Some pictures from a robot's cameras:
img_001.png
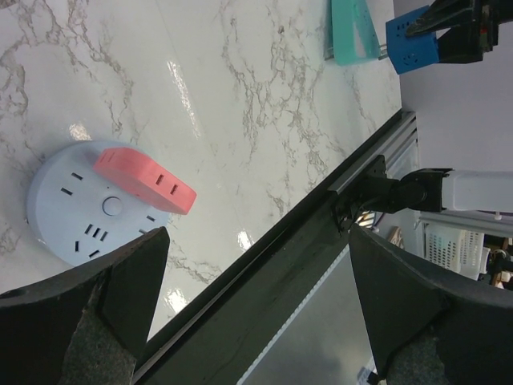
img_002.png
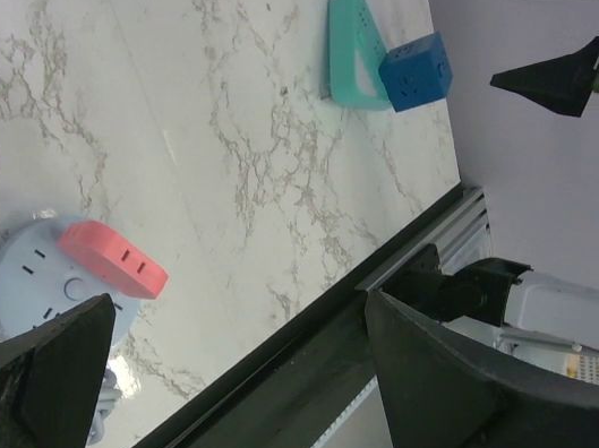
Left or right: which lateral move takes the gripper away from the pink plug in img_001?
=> right
